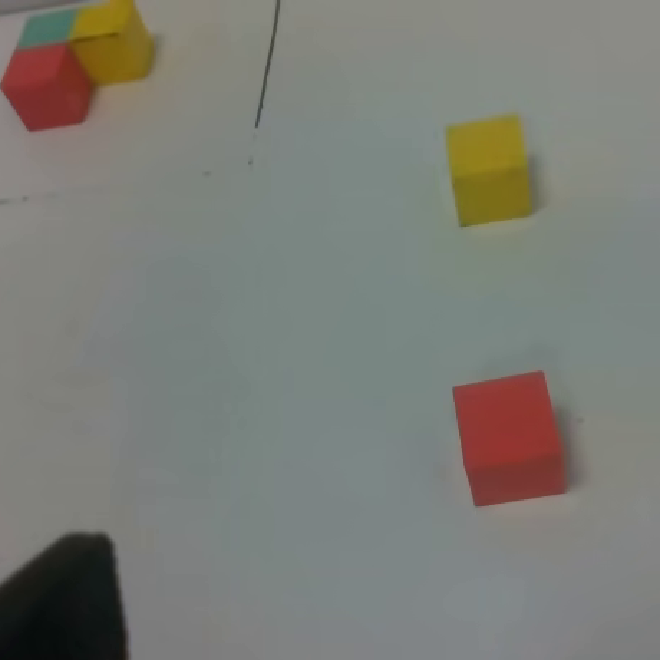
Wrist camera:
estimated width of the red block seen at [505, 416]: 1.6 inches
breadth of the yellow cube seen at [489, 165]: 1.6 inches
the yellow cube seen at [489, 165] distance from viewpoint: 17.9 inches
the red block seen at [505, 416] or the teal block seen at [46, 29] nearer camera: the red block
